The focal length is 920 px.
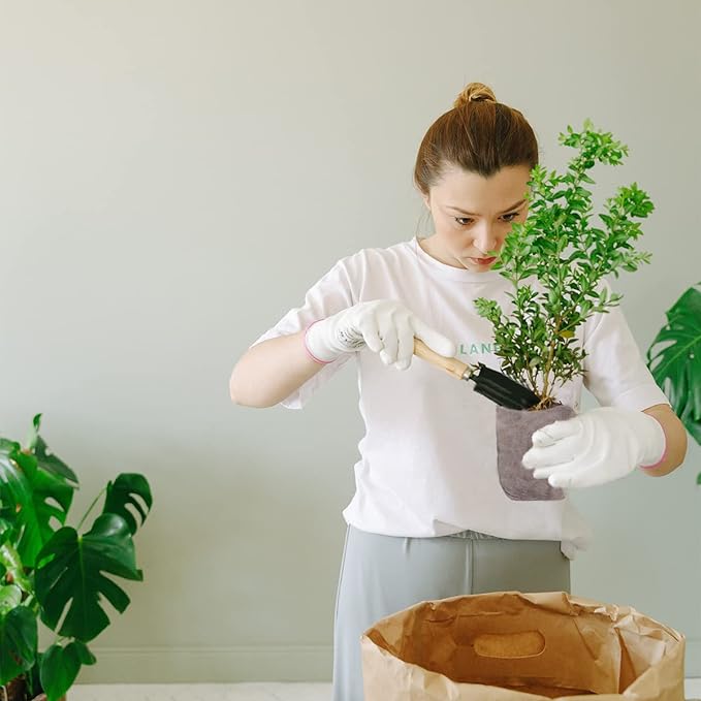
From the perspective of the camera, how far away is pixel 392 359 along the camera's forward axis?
1175 millimetres

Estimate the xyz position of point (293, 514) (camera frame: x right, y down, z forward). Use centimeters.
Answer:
(-15, 44, 249)

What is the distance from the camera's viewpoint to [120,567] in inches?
84.5

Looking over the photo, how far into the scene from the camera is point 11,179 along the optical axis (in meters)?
2.39

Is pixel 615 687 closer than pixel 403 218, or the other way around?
pixel 615 687

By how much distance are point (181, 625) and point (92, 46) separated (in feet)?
5.09

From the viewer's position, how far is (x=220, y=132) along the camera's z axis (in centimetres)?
237

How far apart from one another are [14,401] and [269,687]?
1.04 meters

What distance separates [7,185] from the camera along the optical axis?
2389 mm

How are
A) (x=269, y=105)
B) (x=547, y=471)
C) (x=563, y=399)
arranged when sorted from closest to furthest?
(x=547, y=471)
(x=563, y=399)
(x=269, y=105)

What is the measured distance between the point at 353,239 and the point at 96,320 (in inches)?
28.1

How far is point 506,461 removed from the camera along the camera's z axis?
3.47 feet

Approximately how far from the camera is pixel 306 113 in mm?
2357

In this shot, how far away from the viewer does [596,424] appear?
1.09 m

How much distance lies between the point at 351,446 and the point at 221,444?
1.15 feet

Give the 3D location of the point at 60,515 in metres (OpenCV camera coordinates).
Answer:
(-0.69, 0.39, 2.17)

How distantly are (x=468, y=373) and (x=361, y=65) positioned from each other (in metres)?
1.50

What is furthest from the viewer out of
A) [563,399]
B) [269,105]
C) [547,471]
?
[269,105]

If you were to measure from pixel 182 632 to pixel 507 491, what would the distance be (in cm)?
168

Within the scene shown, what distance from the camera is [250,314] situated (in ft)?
7.93

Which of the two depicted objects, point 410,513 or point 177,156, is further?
point 177,156

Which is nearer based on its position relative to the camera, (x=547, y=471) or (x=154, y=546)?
(x=547, y=471)

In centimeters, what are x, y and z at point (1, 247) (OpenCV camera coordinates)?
(-91, -27, 240)
